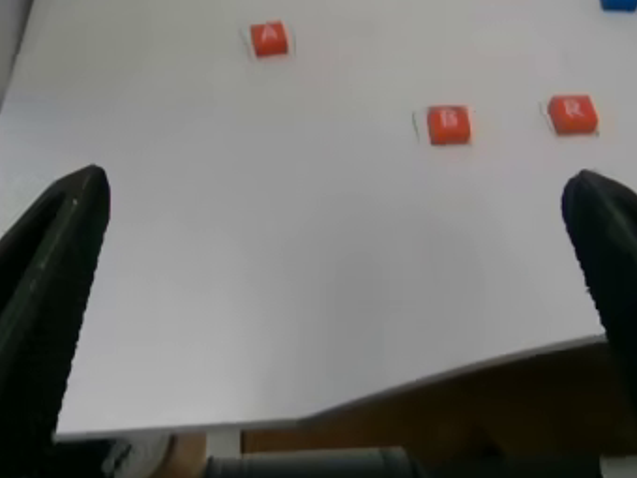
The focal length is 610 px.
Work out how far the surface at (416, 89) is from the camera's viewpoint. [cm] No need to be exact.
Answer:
53
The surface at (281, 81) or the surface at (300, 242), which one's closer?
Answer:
surface at (300, 242)
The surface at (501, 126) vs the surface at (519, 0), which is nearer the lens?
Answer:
surface at (501, 126)
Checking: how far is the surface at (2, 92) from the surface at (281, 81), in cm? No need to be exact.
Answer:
26
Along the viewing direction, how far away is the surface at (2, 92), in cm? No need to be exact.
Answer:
53
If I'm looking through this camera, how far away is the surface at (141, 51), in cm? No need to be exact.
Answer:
56
